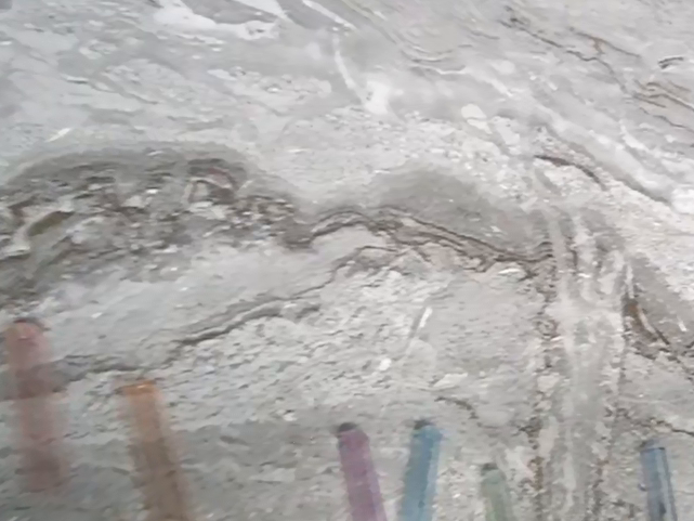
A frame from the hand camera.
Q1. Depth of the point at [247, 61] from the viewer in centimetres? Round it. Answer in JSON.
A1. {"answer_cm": 32}

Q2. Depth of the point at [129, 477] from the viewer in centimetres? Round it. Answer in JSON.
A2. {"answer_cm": 24}

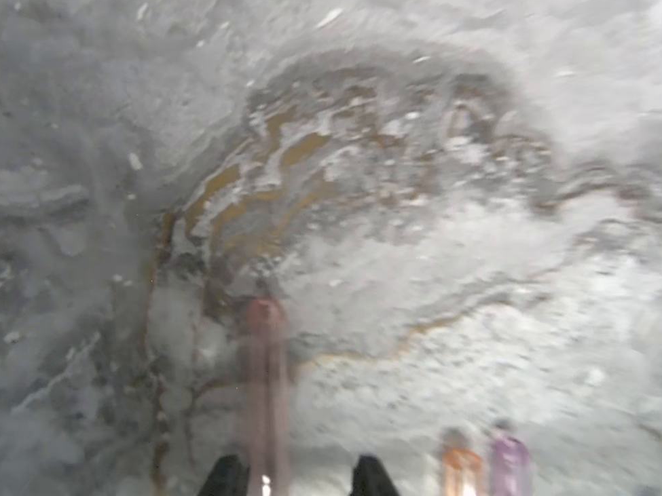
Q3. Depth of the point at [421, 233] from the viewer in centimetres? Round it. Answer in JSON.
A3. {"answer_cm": 13}

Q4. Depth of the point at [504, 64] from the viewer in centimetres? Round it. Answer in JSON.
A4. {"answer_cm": 13}

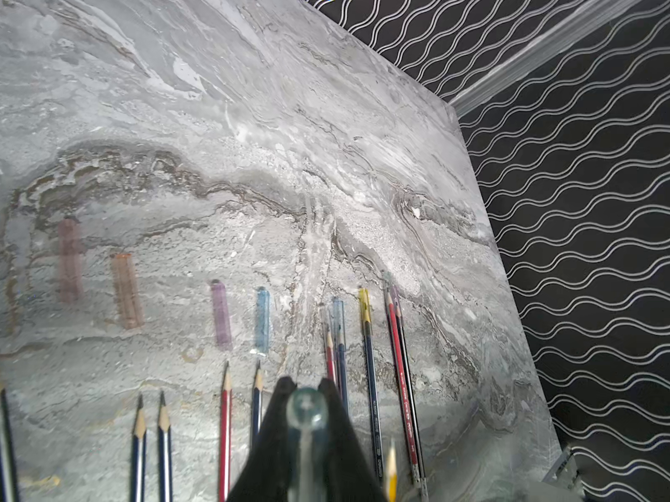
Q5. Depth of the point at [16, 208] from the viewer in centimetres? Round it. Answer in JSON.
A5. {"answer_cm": 14}

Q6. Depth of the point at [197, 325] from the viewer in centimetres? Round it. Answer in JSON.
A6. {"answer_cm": 20}

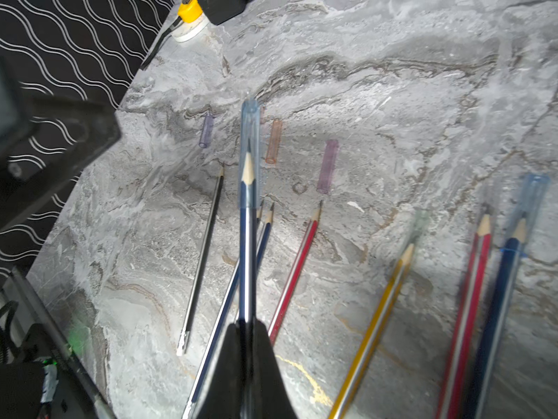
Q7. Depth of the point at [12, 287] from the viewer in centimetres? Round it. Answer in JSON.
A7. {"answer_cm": 38}

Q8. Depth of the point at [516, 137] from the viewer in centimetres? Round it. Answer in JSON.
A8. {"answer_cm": 17}

